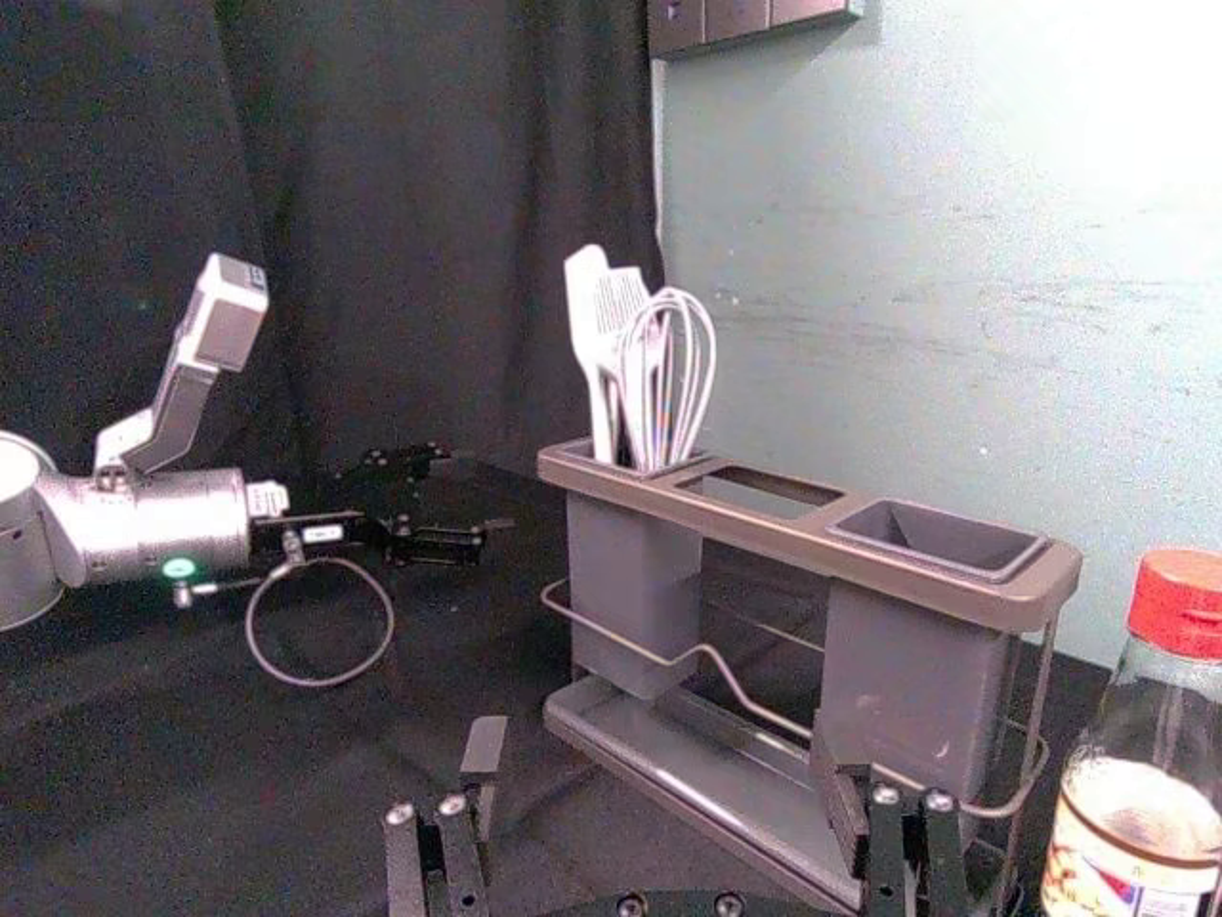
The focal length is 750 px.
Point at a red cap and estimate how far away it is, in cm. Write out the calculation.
Position in the image: (1177, 593)
Edge pixels: (1175, 551), (1175, 652)
Size in pixels = 652 - 551 = 101 px
True size ≈ 3.1 cm
Distance from the camera = focal length · true size / size in pixels = 750 · 3.1 / 101 = 23.0 cm
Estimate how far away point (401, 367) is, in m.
0.91
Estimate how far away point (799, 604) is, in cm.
57.0
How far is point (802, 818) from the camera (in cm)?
35.4
